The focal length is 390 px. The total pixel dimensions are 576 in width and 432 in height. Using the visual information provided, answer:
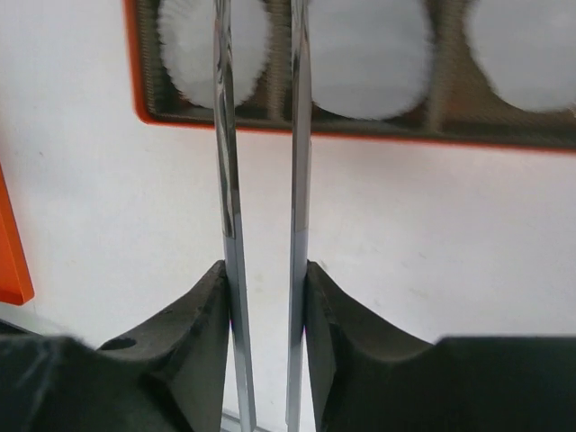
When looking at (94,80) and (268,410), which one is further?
(268,410)

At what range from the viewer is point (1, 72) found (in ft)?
1.218

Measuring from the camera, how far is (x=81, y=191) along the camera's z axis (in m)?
0.401

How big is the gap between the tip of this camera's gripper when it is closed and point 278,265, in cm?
22.2

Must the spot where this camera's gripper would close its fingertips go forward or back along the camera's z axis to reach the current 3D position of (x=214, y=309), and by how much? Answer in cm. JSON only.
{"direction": "back", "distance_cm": 5.3}

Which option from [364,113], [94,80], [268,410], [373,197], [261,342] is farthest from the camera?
[268,410]

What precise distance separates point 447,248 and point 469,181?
0.058 metres

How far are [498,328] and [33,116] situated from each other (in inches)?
18.94

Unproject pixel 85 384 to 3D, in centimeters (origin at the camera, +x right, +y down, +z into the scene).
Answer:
(-1.9, 1.6, 3.5)

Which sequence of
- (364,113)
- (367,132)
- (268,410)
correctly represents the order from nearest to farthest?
(367,132) < (364,113) < (268,410)

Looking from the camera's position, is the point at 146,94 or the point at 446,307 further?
the point at 446,307

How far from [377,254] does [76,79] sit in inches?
12.52

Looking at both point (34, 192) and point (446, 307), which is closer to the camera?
point (446, 307)

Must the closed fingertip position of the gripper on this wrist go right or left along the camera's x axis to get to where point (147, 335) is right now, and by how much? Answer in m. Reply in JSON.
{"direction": "left", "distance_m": 0.021}

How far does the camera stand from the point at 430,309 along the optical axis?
34.5 cm

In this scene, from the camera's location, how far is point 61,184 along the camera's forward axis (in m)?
0.404

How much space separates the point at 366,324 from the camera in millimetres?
85

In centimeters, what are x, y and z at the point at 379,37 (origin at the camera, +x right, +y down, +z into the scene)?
(6.2, -12.2, 26.9)

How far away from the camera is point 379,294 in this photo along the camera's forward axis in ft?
1.158

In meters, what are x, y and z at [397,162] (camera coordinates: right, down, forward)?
(0.085, -0.042, 0.306)

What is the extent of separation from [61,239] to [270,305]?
25.5 cm

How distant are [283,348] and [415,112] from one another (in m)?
0.267

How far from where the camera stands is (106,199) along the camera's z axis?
396 millimetres

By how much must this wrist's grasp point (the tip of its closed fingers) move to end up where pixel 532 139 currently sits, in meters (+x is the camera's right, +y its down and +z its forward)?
(0.154, -0.065, 0.090)

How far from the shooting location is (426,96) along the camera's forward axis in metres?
0.267

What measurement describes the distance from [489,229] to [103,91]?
13.86 inches

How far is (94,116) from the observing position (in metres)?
0.362
